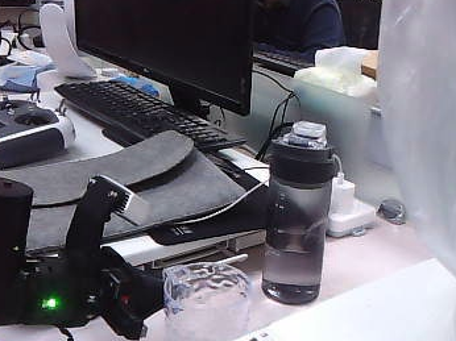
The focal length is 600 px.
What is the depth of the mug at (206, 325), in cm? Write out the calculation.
True size ≈ 7.0 cm
Opposite edges: (166, 325), (247, 325)
Size in pixels = 247 - 166 = 81 px
Distance = focal length × true size / size in pixels = 600 × 7.0 / 81 = 51.9 cm
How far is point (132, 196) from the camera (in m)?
0.485
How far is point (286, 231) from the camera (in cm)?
66.0
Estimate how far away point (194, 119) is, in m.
1.031
